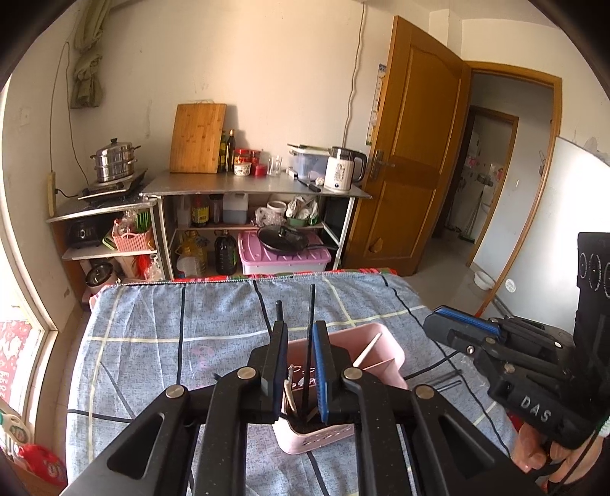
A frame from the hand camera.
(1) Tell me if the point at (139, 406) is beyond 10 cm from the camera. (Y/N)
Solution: Y
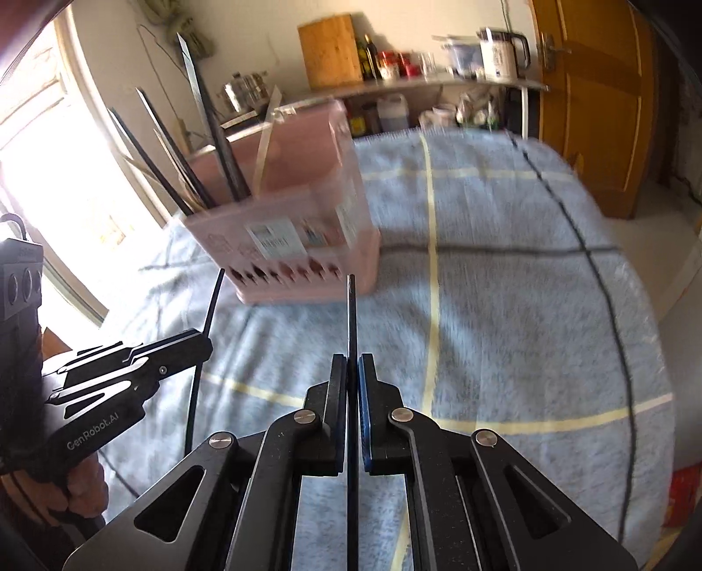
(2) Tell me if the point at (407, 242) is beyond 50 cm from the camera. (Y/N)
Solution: N
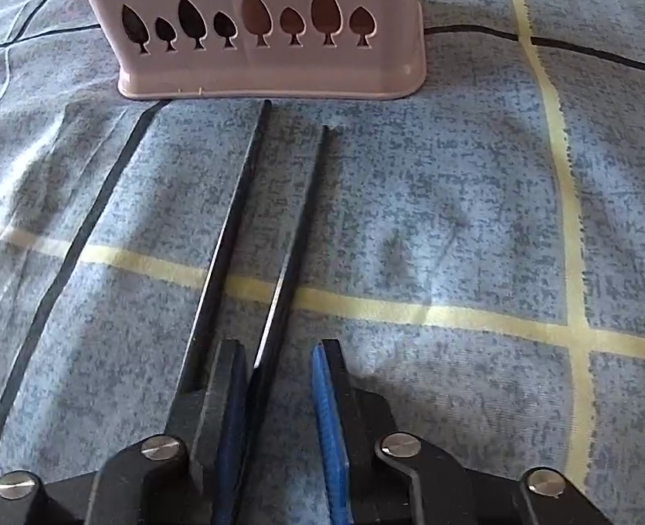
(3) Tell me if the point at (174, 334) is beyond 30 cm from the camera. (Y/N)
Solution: N
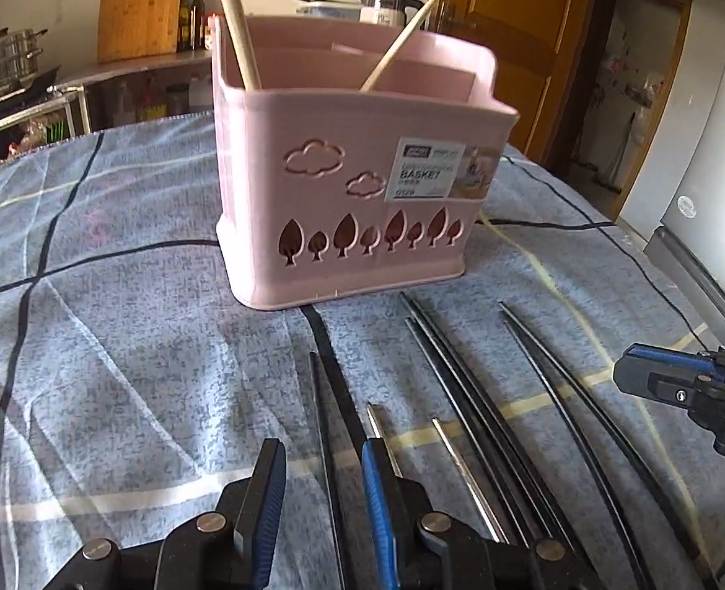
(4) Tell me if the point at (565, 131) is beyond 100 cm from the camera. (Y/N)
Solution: Y
